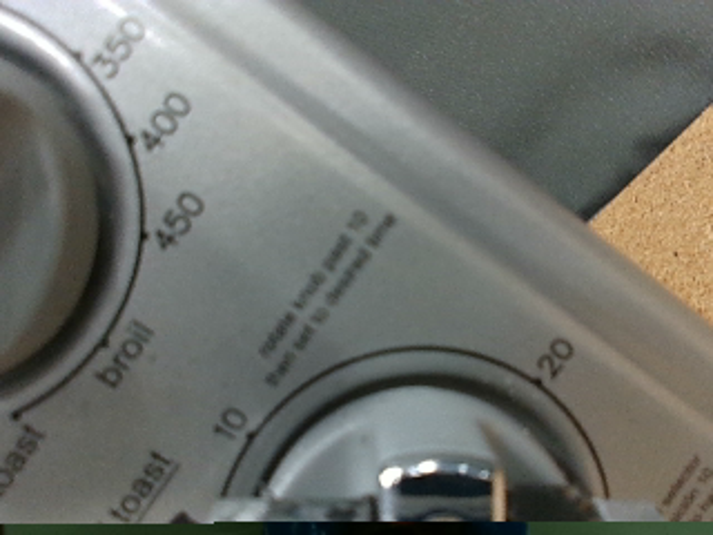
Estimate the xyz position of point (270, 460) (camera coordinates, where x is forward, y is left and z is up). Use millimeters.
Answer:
(71, 10, -20)

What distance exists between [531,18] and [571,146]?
0.061 m

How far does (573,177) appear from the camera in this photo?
0.332 meters

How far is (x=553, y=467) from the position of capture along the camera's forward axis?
0.072 metres

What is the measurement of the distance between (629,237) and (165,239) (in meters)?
0.260

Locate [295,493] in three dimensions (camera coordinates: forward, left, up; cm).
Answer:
(6.7, 0.7, -2.2)

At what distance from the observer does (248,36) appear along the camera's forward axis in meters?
0.067

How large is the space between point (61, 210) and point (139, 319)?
0.013 metres

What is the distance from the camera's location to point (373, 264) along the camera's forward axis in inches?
2.76

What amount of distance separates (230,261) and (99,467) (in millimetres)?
25

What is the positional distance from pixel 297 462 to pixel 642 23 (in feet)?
0.967

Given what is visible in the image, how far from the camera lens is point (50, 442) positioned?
69mm

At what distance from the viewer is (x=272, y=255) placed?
69 millimetres

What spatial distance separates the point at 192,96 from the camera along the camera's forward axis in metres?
0.067

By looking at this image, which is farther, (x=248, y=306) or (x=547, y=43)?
(x=547, y=43)

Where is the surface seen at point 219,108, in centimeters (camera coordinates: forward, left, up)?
(6.7, 1.5, 1.6)

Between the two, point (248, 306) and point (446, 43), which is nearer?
point (248, 306)

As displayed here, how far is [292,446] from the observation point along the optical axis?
0.234 ft

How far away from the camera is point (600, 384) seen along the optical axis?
0.244 ft

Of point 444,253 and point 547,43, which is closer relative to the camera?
point 444,253
